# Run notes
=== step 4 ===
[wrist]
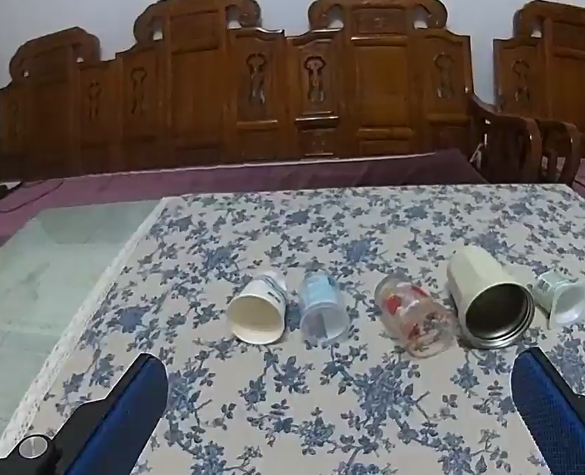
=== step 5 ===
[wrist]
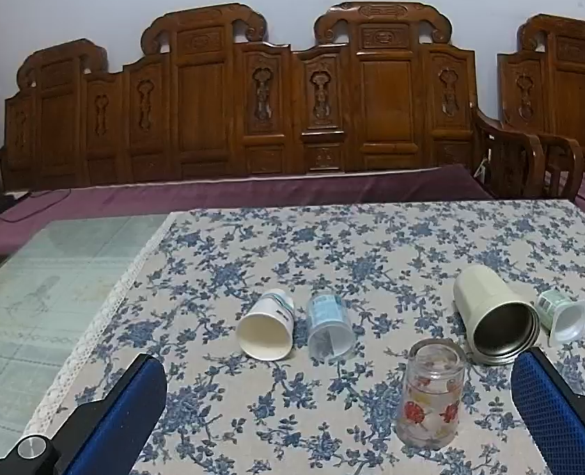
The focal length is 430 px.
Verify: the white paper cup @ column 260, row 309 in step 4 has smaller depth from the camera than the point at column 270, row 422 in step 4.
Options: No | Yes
No

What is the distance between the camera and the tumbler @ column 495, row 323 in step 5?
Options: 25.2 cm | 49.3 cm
49.3 cm

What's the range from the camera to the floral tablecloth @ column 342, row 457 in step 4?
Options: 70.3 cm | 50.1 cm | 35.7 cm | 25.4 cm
35.7 cm

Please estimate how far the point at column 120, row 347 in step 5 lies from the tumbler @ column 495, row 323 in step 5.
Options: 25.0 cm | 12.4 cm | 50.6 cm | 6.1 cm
50.6 cm

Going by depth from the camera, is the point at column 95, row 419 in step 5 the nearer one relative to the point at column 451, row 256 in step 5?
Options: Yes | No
Yes

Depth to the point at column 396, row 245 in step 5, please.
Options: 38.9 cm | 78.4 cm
78.4 cm

